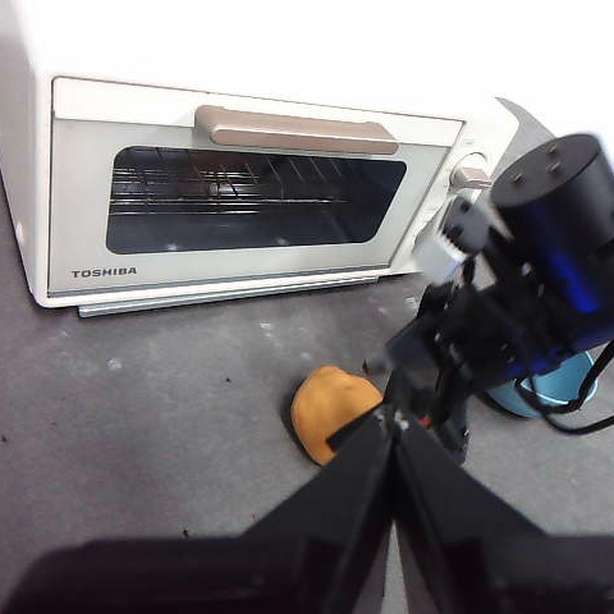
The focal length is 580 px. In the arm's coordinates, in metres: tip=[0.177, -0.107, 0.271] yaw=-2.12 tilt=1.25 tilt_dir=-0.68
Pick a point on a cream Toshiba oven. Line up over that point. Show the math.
Cream Toshiba oven: at (187, 163)
Going straight down, the gripper lands: below the picture
Gap right in the picture: about -0.098 m
Gap up in the picture: about 0.269 m
Picture right, in the arm's axes = (cos(yaw), sin(yaw)) = (cos(-2.12), sin(-2.12)) = (-0.522, -0.853)
Picture up, in the arm's axes = (-sin(yaw), cos(yaw)) = (0.853, -0.522)
Move = gap right * picture right + gap up * picture up = -0.098 * (-0.522, -0.853) + 0.269 * (0.853, -0.522) = (0.281, -0.057) m
Target = tip + move = (0.177, -0.107) + (0.281, -0.057) = (0.458, -0.164) m
Length of the move = sqrt(0.281^2 + (-0.057)^2) = 0.287 m
Lined up already (within 0.02 m)? 0.287 >= 0.02, so no
